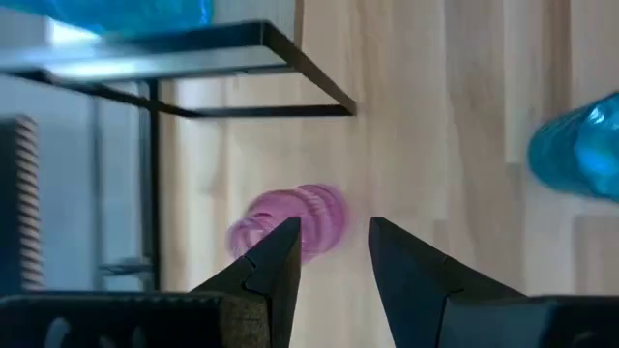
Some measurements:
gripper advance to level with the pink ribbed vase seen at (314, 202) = 12.1 cm.
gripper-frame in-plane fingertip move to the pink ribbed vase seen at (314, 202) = Left by 0.8 cm and down by 4.4 cm.
